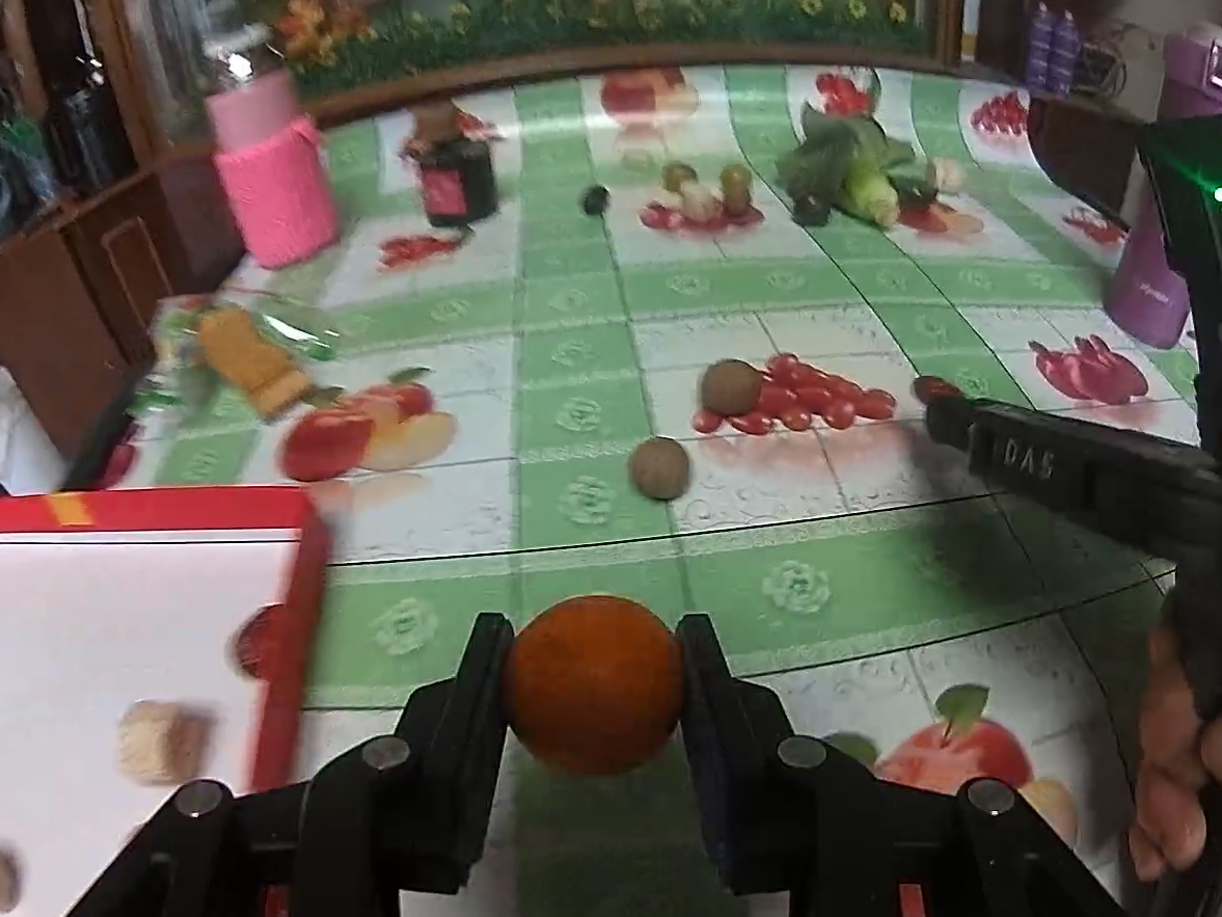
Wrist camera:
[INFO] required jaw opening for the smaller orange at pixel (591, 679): 29 mm
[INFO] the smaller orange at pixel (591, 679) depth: 96 mm
